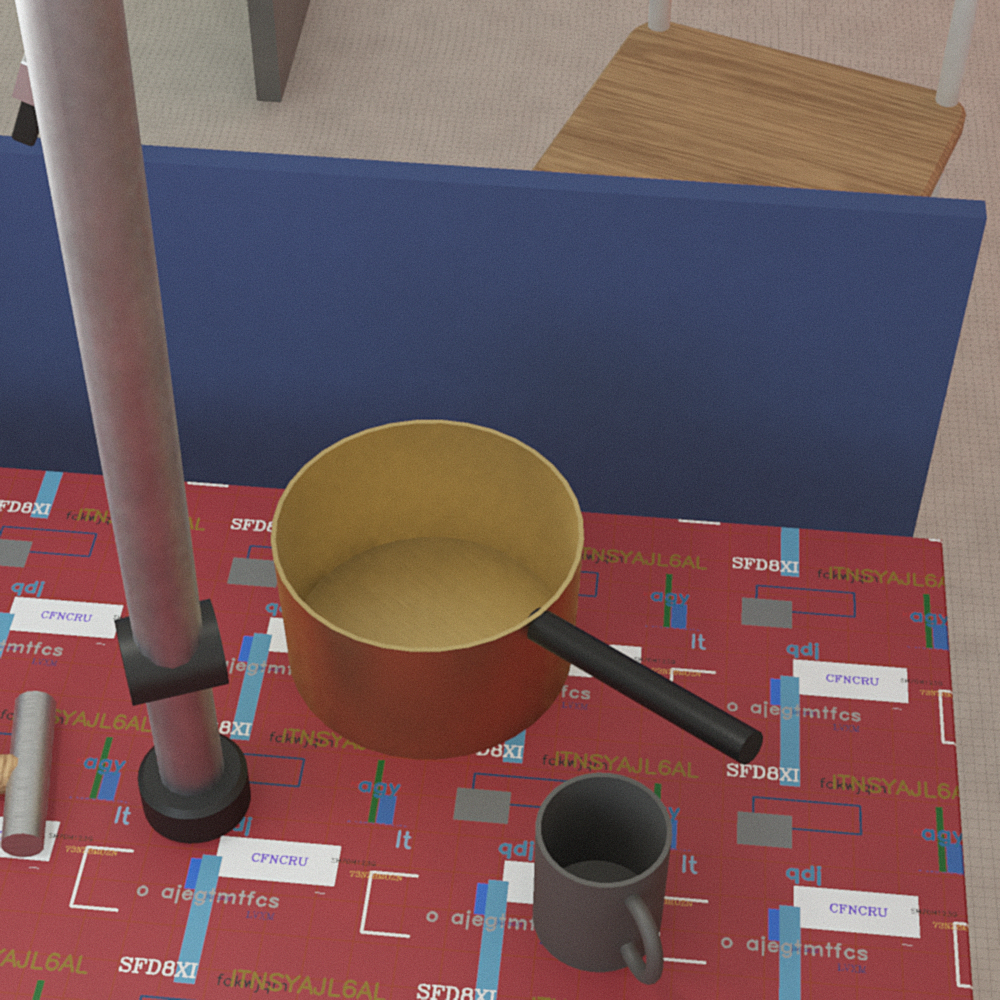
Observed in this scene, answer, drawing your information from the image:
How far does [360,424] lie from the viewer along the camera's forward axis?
1.645 m

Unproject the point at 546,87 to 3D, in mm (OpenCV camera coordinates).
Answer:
(75, -666, 3297)

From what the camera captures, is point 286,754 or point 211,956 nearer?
point 211,956

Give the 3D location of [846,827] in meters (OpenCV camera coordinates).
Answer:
(0.219, 0.207, 1.290)

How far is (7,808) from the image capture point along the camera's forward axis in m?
1.268

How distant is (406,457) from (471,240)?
0.195 meters

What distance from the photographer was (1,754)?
1.324 meters

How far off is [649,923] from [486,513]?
36.9 cm

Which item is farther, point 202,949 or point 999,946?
point 999,946

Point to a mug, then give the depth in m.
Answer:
[602, 849], 1.258 m

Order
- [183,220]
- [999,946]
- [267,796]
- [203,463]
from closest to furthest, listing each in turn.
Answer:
[267,796] → [183,220] → [203,463] → [999,946]

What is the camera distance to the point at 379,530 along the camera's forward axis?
4.707 ft

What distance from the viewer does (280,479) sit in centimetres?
170.2

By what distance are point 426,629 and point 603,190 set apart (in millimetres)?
338

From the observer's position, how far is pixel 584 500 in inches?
66.32

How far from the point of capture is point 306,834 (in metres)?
1.284

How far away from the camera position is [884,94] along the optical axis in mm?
2516

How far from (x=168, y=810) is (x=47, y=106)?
0.575 meters
